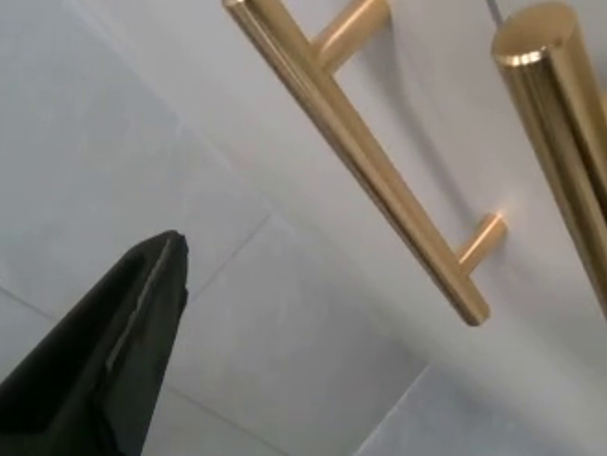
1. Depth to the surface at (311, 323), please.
roughly 70.8 centimetres
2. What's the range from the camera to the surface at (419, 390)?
roughly 84.0 centimetres
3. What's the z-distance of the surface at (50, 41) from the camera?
roughly 49.4 centimetres
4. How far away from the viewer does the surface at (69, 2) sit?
roughly 48.9 centimetres
